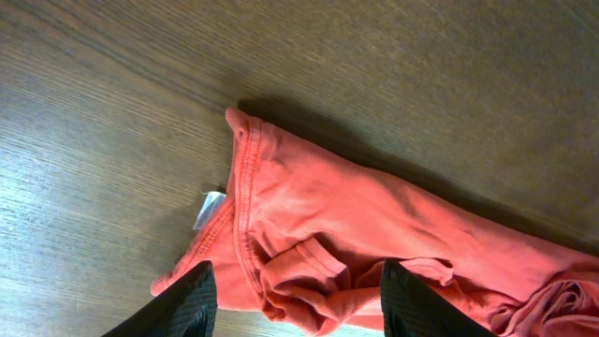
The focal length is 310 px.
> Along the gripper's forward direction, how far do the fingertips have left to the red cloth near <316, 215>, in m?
roughly 0.106 m
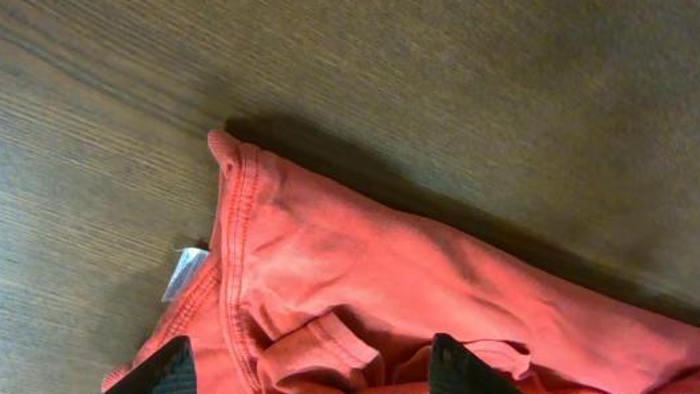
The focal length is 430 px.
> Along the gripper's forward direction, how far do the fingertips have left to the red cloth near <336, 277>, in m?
roughly 0.104 m
